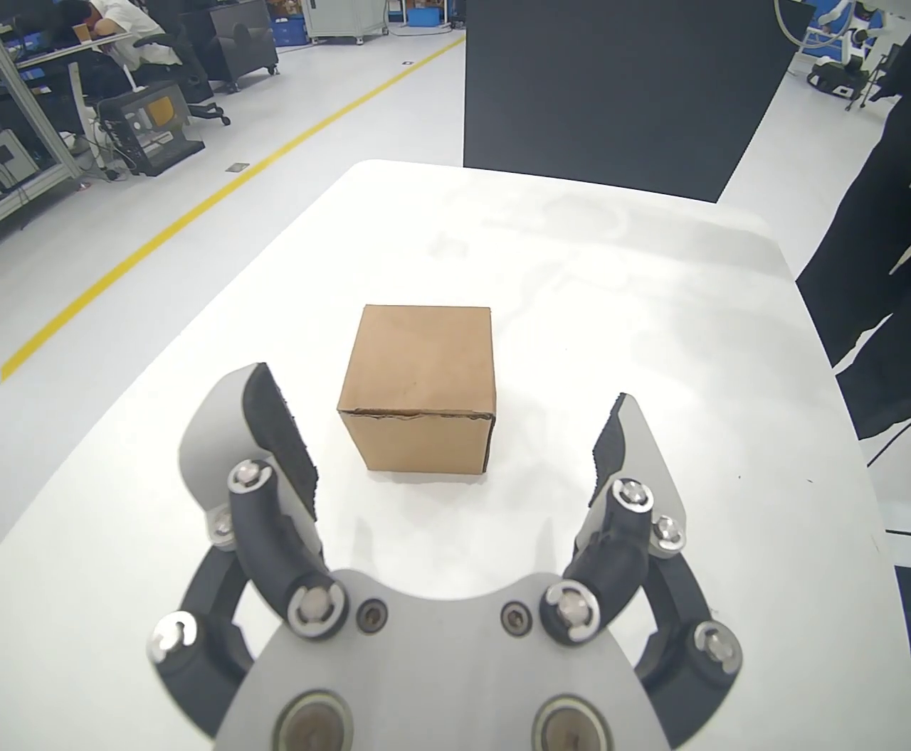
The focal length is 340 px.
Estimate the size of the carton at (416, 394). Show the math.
Physical size ≈ 11.0 cm
Edge pixels: (413, 472), (421, 305)
Apparent size = √((421 − 413)² + (472 − 305)²) = 167 px
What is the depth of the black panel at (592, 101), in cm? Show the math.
Physical size ≈ 73.6 cm
Edge pixels: (465, 101), (771, 101)
Apparent size = 771 − 465 = 306 px
Depth = focal length × physical size / apparent size = 340 × 73.6 / 306 = 81.8 cm
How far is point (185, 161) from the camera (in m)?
2.199
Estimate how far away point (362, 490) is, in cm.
23.5
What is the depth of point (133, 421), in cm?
27.1
